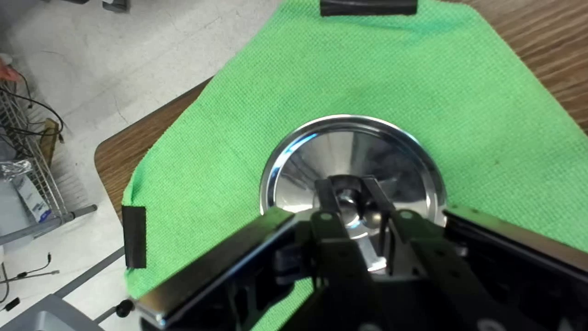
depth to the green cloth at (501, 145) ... 17.3 centimeters
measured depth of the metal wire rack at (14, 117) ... 122.9 centimeters
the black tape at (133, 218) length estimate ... 5.1 centimeters
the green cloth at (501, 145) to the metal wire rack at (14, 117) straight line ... 155.2 centimeters
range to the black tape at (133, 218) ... 26.3 centimeters
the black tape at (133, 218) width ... 1.8 centimeters
